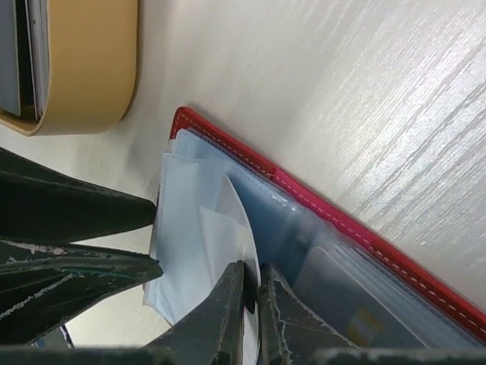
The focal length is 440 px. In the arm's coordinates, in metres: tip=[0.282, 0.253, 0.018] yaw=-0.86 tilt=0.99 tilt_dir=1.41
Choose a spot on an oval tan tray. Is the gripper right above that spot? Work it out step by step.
Oval tan tray: at (91, 2)
Spot straight below the gripper: (275, 262)
Gap right in the picture: about -0.078 m
Gap up in the picture: about 0.098 m
Picture right, in the arm's axes = (cos(yaw), sin(yaw)) = (cos(-0.86), sin(-0.86)) = (0.652, -0.758)
Picture up, in the arm's axes = (-sin(yaw), cos(yaw)) = (0.758, 0.652)
Move = gap right * picture right + gap up * picture up = -0.078 * (0.652, -0.758) + 0.098 * (0.758, 0.652) = (0.023, 0.123) m
Goal = tip + move = (0.282, 0.253) + (0.023, 0.123) = (0.305, 0.376) m
Length of the move = sqrt(0.023^2 + 0.123^2) = 0.125 m
Lined up (within 0.02 m)? 0.125 >= 0.02, so no
